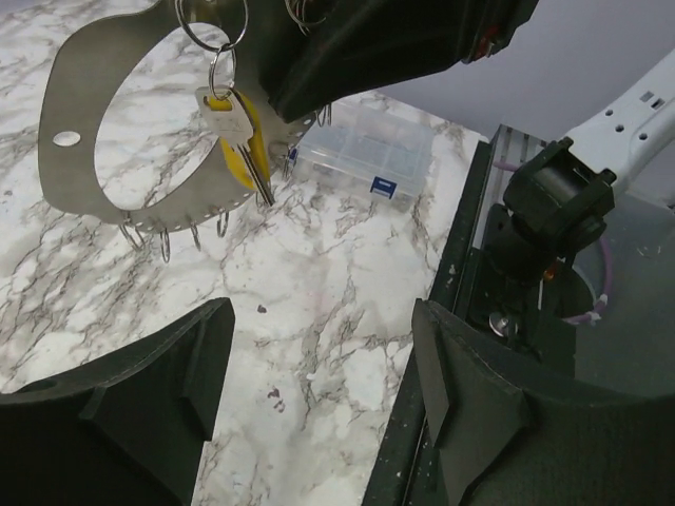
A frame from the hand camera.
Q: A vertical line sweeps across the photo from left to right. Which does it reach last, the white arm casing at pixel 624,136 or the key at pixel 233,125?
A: the white arm casing
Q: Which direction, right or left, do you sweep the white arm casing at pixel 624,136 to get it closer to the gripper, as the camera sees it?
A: left
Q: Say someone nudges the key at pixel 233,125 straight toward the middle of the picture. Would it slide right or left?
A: right
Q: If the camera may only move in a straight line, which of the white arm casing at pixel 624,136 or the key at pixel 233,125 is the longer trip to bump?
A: the white arm casing
